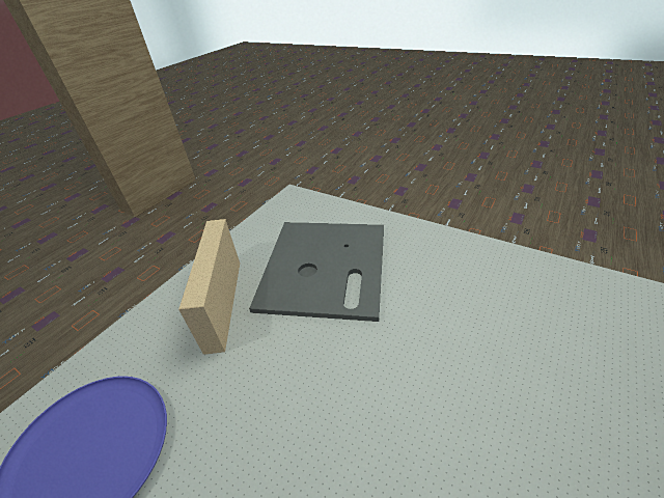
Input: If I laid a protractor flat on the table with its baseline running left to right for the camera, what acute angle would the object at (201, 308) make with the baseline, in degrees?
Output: 85 degrees
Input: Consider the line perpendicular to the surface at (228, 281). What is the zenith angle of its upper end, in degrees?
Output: 90 degrees
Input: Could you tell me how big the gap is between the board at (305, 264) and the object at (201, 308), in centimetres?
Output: 2.9 cm
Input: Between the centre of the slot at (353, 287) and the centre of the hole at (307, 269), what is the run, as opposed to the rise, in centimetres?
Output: 8.7 cm
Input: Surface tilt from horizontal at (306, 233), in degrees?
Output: 0 degrees
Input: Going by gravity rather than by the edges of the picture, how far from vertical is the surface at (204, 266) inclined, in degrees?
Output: 90 degrees
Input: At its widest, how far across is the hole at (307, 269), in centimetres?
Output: 3.3 cm
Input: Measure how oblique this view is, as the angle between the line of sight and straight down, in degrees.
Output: 50 degrees
